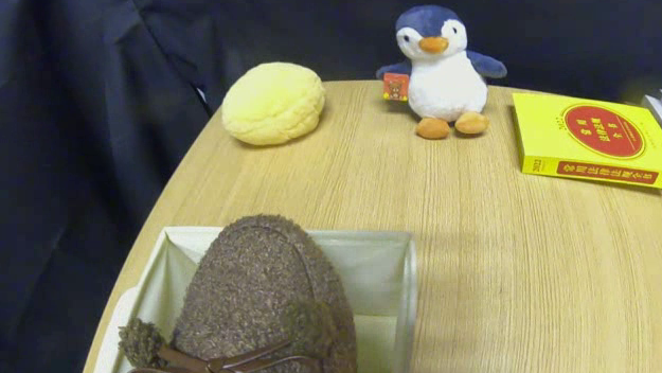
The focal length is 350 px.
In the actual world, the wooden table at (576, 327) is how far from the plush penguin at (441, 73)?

0.414 meters

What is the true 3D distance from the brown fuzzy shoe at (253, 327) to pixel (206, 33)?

Just about 0.913 meters.

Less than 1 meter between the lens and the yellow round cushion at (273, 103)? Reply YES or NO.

YES

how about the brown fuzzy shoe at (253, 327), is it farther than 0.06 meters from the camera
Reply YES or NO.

YES

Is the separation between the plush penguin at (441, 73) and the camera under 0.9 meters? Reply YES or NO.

YES

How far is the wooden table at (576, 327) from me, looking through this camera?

Estimated at 0.275 meters.

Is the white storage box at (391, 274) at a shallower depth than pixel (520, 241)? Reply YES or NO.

YES

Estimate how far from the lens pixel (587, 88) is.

Roughly 0.550 meters.

